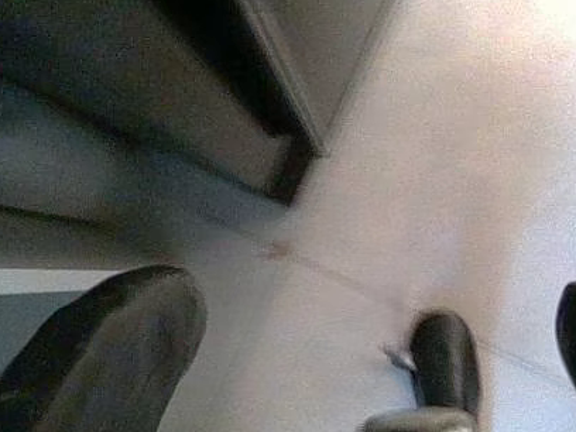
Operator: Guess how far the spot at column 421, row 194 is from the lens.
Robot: 26 inches
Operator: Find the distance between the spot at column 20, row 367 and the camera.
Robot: 3 inches
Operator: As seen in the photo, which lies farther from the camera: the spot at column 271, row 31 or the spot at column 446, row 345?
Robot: the spot at column 446, row 345
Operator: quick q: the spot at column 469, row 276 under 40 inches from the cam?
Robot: yep
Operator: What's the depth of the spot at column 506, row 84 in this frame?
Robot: 26 inches
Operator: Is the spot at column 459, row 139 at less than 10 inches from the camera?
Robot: nope
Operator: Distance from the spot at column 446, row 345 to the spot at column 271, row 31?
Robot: 16 inches
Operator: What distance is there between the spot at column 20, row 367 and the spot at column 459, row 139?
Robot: 26 inches
